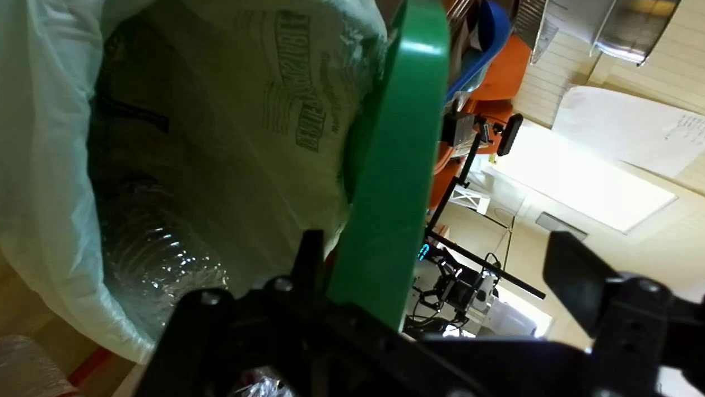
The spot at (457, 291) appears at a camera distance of 115.1 centimeters.
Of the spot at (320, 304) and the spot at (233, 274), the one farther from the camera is the spot at (233, 274).
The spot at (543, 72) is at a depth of 235.1 centimeters.
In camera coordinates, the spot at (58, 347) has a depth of 46.8 centimeters.
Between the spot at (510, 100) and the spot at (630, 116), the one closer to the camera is the spot at (630, 116).
